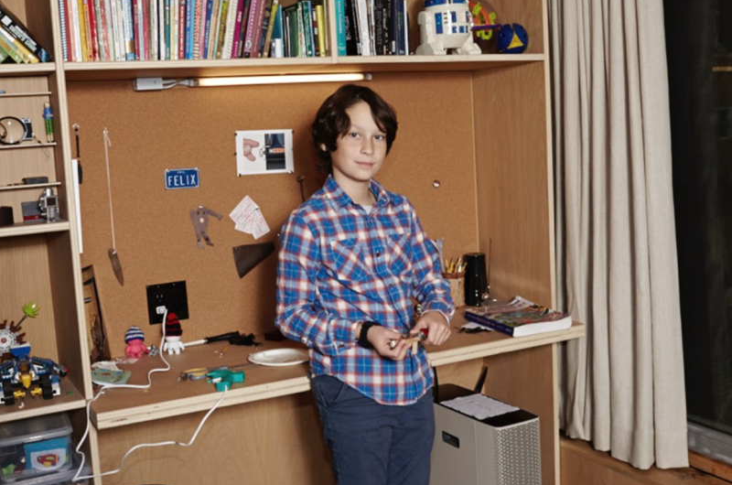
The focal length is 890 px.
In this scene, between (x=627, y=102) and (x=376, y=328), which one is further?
(x=627, y=102)

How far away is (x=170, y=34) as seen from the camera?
222 centimetres

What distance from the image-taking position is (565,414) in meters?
2.78

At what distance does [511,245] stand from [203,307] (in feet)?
3.19

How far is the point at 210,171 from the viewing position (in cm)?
254

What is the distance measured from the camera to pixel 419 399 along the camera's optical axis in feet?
7.15

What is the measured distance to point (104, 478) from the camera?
2.49 metres

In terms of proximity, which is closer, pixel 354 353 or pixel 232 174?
pixel 354 353

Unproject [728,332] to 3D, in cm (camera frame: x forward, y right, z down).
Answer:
(242, 98, 24)

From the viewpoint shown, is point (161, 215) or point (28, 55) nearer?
point (28, 55)

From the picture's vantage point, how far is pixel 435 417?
106 inches

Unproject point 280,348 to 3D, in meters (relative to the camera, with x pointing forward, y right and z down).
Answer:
(2.46, -0.24, 0.29)

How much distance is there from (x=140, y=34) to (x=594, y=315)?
1473mm

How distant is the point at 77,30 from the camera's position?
2.10 m

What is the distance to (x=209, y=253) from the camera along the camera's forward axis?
257 cm

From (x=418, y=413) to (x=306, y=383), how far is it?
28cm

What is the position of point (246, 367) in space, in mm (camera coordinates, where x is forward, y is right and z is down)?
(2297, -307, 321)

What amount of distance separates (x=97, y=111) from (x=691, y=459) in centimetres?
189

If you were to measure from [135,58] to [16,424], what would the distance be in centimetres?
94

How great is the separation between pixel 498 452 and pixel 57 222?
1.29 metres

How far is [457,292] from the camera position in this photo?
111 inches
